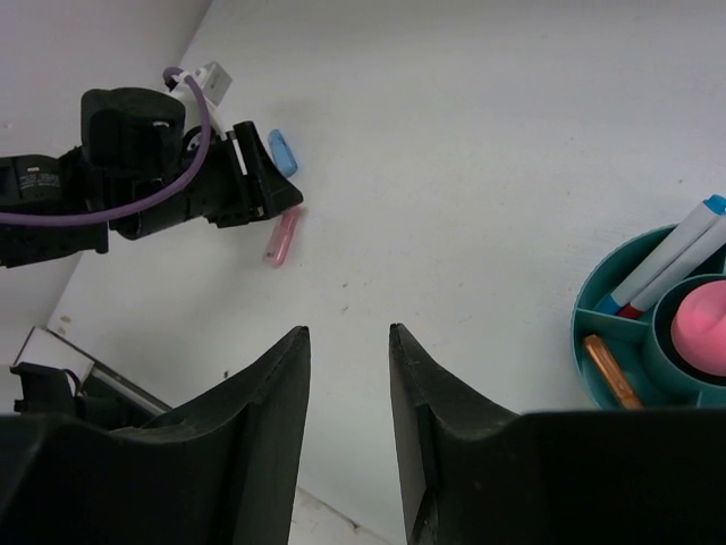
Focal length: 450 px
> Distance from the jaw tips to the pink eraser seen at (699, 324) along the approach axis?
3.6 centimetres
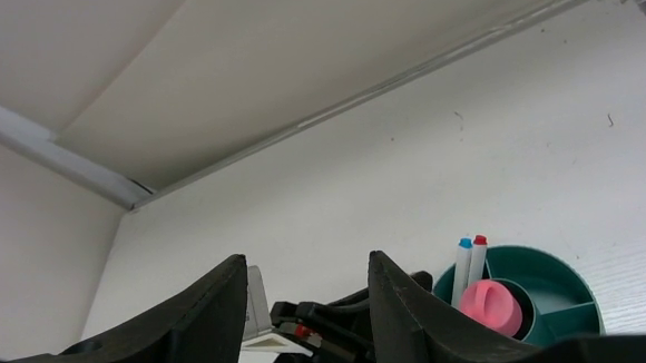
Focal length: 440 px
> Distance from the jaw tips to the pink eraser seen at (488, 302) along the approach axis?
7.5 centimetres
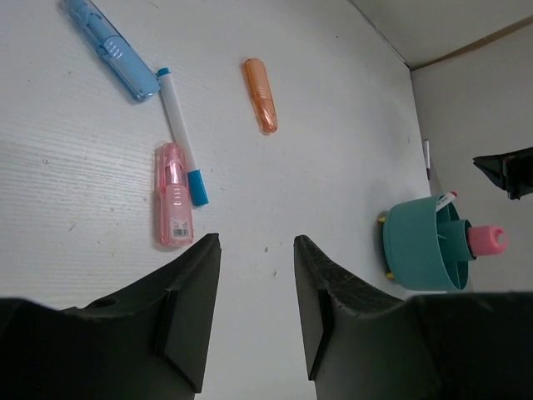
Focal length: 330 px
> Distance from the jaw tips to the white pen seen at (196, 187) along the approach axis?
10.6 centimetres
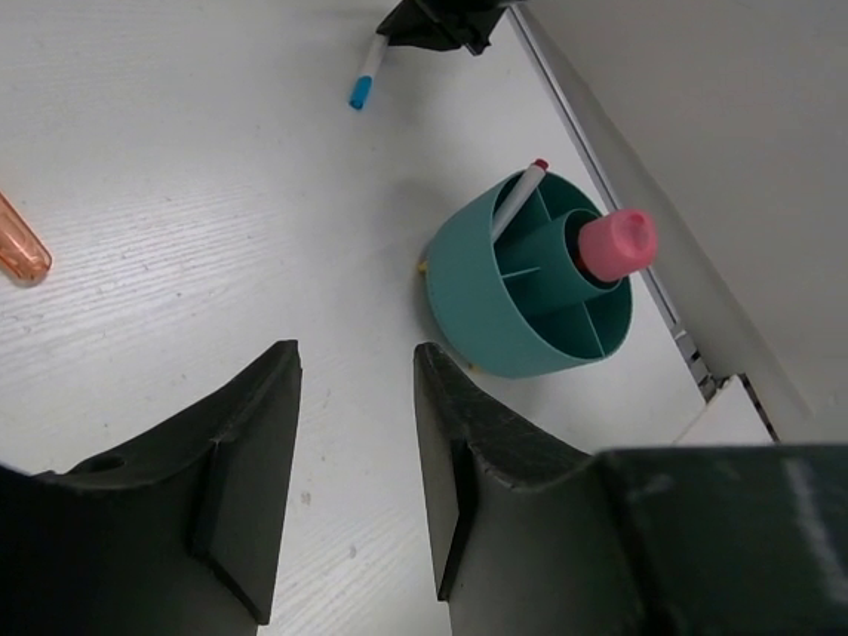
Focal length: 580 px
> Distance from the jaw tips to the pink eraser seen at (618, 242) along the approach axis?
17.1 centimetres
